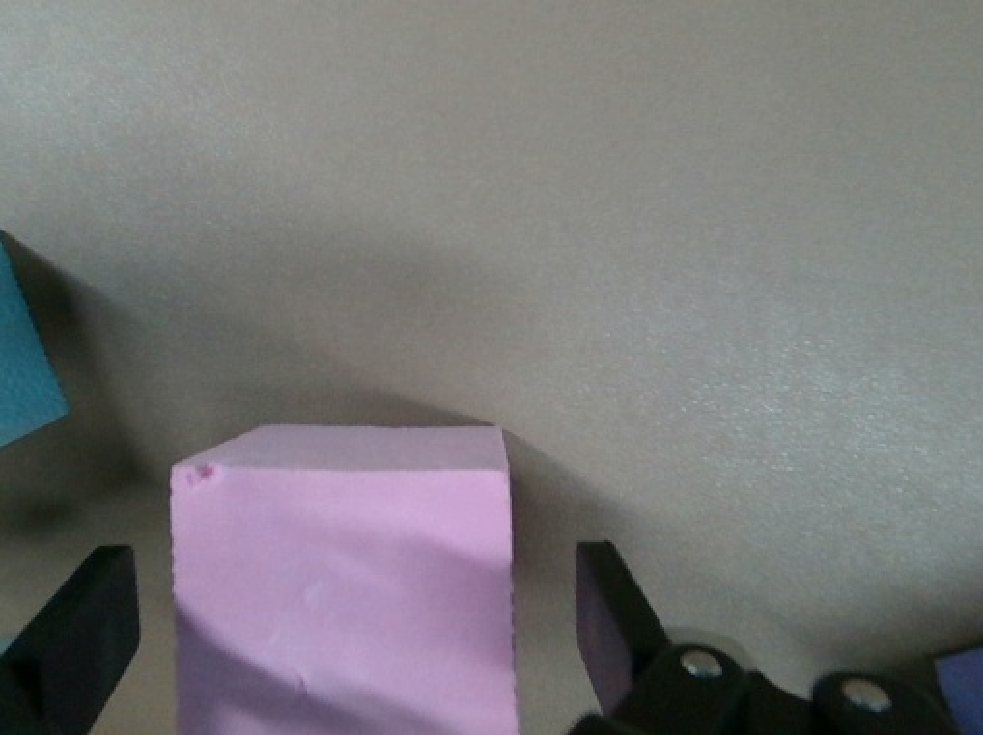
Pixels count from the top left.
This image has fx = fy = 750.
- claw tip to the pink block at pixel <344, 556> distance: 0.031 metres
